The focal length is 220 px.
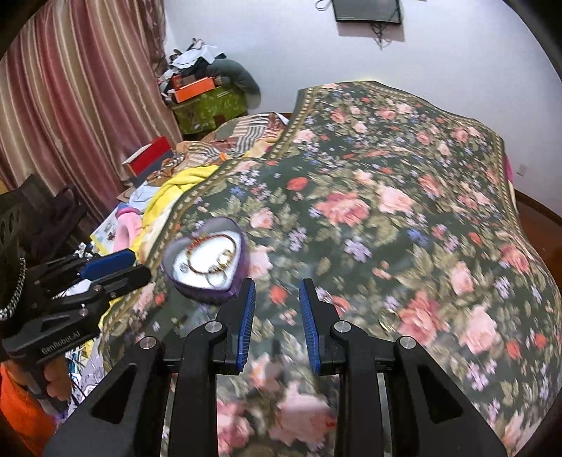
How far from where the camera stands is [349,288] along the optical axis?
0.682 ft

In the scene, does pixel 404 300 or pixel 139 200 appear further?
pixel 139 200

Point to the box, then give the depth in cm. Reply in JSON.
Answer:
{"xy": [211, 295], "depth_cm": 20.3}

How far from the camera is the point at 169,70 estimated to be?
51.75 inches

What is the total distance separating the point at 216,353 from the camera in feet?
0.212

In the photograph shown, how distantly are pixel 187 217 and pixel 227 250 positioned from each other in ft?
0.407

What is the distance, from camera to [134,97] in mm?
1206

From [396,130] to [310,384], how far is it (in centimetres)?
60.6

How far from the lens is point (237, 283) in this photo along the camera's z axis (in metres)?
0.211

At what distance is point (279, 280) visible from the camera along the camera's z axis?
23.1cm

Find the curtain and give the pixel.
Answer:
[70,105]

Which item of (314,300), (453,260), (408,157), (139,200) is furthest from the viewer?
(139,200)

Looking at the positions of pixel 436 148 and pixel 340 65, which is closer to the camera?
pixel 436 148

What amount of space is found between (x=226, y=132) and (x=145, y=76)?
42.66 inches

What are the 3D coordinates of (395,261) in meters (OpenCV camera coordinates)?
(0.127, 0.029, 0.200)

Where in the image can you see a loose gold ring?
(388, 320)

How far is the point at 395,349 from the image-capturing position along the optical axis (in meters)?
0.063

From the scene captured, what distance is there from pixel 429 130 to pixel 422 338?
58.2cm

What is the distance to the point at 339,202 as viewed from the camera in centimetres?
25.4

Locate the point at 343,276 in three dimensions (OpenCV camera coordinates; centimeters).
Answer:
(7.2, 4.5, 21.4)
